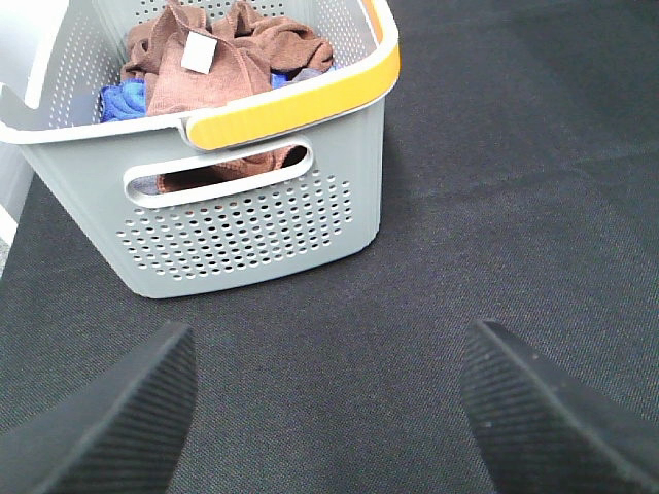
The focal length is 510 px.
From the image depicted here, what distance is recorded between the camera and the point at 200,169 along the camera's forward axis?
376 millimetres

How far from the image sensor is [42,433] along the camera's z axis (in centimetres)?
7.3

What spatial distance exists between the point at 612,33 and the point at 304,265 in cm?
50.5

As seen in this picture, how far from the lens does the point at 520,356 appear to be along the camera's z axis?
0.098 m

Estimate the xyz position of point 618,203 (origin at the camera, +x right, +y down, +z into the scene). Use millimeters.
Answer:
(261, -19, 461)

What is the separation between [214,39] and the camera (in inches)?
19.20

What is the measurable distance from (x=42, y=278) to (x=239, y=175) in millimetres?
229

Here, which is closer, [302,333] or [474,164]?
[302,333]

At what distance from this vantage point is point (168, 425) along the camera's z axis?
102mm

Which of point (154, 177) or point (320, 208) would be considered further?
point (320, 208)

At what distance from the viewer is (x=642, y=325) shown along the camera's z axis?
0.383 m

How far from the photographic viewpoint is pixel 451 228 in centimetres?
46.0

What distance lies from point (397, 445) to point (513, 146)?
0.323m

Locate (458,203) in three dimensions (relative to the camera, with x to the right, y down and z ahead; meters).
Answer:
(0.123, -0.020, 0.480)

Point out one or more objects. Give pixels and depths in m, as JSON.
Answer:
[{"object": "grey perforated basket", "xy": [258, 221], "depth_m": 0.374}, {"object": "blue cloth", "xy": [124, 100], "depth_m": 0.497}, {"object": "towel", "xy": [221, 63], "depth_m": 0.497}]

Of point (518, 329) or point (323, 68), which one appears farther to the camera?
point (323, 68)

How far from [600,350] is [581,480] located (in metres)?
0.349

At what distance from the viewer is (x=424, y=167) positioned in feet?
1.689
